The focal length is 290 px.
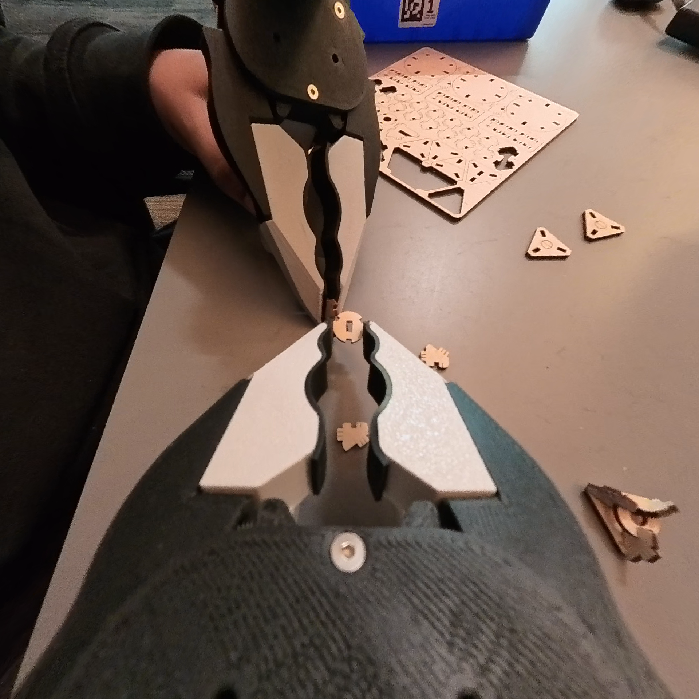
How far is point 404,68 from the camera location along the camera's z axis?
30.2cm

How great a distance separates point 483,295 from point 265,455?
17.5 cm

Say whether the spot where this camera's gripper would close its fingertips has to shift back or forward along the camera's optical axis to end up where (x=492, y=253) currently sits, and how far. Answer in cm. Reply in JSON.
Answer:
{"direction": "forward", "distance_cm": 5.5}

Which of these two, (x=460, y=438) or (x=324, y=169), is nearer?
(x=460, y=438)

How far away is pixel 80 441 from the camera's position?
0.16 meters

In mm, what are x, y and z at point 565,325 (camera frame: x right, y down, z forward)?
(135, -15, 184)

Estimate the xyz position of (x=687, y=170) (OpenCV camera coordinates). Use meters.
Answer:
(0.277, -0.147, 0.241)

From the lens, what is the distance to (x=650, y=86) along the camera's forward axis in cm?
29.1

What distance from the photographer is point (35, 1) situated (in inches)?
78.82

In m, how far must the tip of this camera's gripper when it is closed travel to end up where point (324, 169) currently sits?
0.08

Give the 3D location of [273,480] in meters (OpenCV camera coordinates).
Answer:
(-0.017, 0.029, 0.065)

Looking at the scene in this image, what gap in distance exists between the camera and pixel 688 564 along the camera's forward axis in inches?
5.22

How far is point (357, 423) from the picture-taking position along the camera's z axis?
0.518 feet

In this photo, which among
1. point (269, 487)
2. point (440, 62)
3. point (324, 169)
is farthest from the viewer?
point (440, 62)

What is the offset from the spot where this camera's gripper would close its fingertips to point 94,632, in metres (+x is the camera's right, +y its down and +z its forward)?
(-0.038, 0.057, -0.108)

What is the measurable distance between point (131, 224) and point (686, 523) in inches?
15.90

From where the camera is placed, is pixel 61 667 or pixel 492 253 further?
pixel 492 253

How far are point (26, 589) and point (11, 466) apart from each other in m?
0.07

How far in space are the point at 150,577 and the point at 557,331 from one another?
0.22m

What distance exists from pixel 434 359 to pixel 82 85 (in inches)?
10.75

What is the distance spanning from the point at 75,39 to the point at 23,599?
1.042 ft

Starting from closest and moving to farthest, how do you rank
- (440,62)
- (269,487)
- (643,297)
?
(269,487) → (643,297) → (440,62)

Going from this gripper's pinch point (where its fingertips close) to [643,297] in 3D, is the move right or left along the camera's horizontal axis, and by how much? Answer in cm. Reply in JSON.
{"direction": "right", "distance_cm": 19.2}

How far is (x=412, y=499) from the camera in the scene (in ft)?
0.23

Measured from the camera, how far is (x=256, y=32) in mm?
123

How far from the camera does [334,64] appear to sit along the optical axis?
0.14m

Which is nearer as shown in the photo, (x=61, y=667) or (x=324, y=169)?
(x=61, y=667)
